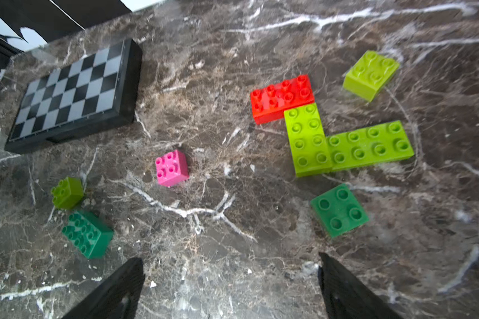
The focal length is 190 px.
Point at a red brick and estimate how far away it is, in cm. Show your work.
Position in the image: (281, 98)
Edges: (251, 109), (312, 90)
Span in pixels = √((312 - 251)² + (109 - 90)²) = 64 px
Physical span ≈ 6.3 cm
Depth = focal length × physical span / span in pixels = 190 × 6.3 / 64 = 18.7 cm
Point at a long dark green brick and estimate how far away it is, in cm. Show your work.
Position in the image: (87, 234)
Edges: (68, 216), (106, 250)
Span in pixels = √((106 - 68)² + (250 - 216)²) = 51 px
Physical span ≈ 6.6 cm
Depth = focal length × physical span / span in pixels = 190 × 6.6 / 51 = 24.6 cm
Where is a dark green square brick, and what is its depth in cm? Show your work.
Position in the image: (338, 211)
Edges: (320, 220), (357, 201)
Span in pixels = √((357 - 320)² + (220 - 201)²) = 42 px
Physical span ≈ 3.3 cm
Depth = focal length × physical span / span in pixels = 190 × 3.3 / 42 = 14.9 cm
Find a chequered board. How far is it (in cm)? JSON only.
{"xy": [75, 92], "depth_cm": 32.3}
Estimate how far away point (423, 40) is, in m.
0.190
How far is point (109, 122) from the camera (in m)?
0.285
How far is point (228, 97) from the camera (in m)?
0.250
